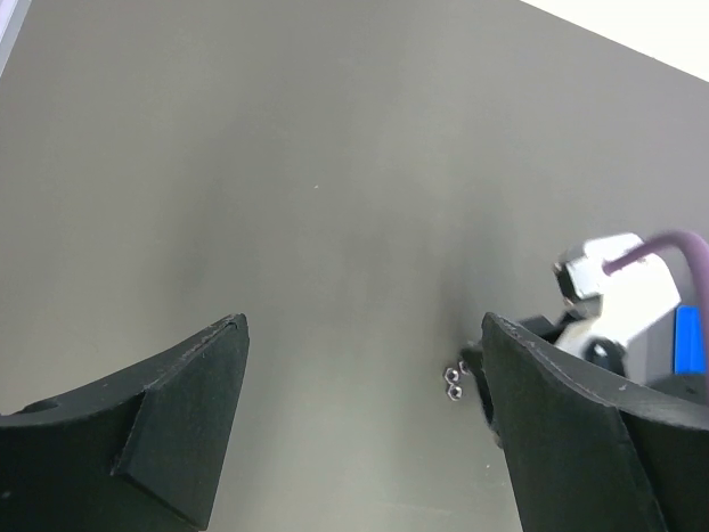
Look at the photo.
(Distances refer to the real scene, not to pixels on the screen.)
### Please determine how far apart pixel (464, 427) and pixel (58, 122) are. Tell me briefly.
~16.2 inches

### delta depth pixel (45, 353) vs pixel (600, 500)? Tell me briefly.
It's 9.5 inches deeper.

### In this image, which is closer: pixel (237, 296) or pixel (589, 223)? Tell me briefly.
The closer one is pixel (237, 296).

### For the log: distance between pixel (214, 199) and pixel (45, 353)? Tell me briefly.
It's about 6.4 inches.

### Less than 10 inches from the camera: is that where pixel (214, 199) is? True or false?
False

